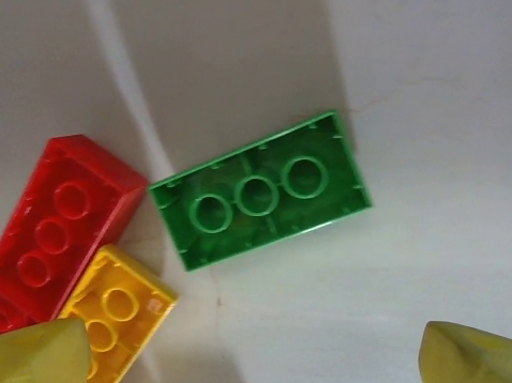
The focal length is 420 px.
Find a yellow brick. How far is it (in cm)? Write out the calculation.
Position in the image: (121, 303)
Opposite edges: (65, 306), (136, 356)
Size in pixels = √((136 - 65)² + (356 - 306)²) = 87 px
Actual size ≈ 3.1 cm
Distance = focal length · actual size / size in pixels = 420 · 3.1 / 87 = 15.0 cm
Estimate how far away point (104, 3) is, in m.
0.15
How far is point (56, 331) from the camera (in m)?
0.08
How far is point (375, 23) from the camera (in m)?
0.13
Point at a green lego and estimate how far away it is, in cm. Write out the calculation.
Position in the image: (292, 182)
Opposite edges: (169, 230), (351, 158)
Size in pixels = √((351 - 169)² + (230 - 158)²) = 196 px
Actual size ≈ 6.2 cm
Distance = focal length · actual size / size in pixels = 420 · 6.2 / 196 = 13.3 cm
